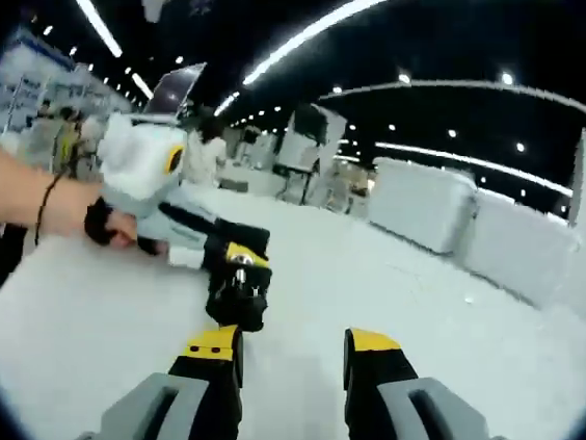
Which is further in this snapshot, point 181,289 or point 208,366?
point 181,289

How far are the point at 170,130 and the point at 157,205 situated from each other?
0.227 feet

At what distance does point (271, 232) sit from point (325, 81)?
4101 millimetres

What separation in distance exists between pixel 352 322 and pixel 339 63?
3.79 metres

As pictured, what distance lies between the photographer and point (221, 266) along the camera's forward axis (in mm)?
172

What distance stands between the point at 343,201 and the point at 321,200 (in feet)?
1.03

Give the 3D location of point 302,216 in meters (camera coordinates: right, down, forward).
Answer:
(0.028, -0.009, 0.631)

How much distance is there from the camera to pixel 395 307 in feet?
0.77

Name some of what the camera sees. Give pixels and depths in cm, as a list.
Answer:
- fixture (237, 304): 12.1 cm

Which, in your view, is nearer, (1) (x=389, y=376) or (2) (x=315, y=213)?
(1) (x=389, y=376)

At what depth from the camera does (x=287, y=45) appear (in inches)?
90.11

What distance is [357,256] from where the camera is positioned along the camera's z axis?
404 mm

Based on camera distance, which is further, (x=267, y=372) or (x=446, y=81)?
(x=446, y=81)

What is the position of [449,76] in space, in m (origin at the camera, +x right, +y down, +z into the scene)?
(2.098, -1.959, 1.912)

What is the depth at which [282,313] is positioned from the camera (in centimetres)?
18.5

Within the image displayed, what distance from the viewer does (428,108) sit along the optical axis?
3.00 meters

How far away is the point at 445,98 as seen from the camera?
2.48m

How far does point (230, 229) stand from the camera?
21.1cm
